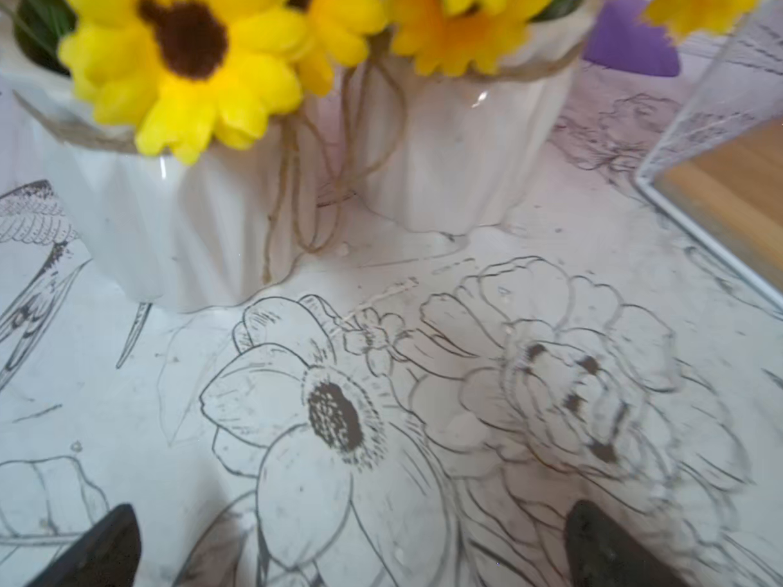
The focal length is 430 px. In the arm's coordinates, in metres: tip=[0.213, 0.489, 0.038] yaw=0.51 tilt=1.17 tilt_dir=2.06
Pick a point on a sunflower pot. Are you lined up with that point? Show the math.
Sunflower pot: at (171, 223)
Where the gripper would land if it went straight down: (349, 555)
Offset right in the image ≈ -0.052 m
Offset up in the image ≈ 0.066 m
Image right, in the arm's axes = (cos(yaw), sin(yaw)) = (cos(0.51), sin(0.51)) = (0.873, 0.488)
Image up, in the arm's axes = (-sin(yaw), cos(yaw)) = (-0.488, 0.873)
Move = offset right × image right + offset up × image up = -0.052 × (0.873, 0.488) + 0.066 × (-0.488, 0.873) = (-0.078, 0.032) m
Target = tip + move = (0.213, 0.489) + (-0.078, 0.032) = (0.135, 0.521) m
Length of the move = √((-0.078)² + 0.032²) = 0.084 m
Lined up (within 0.02 m)? 0.084 ≥ 0.02, so no
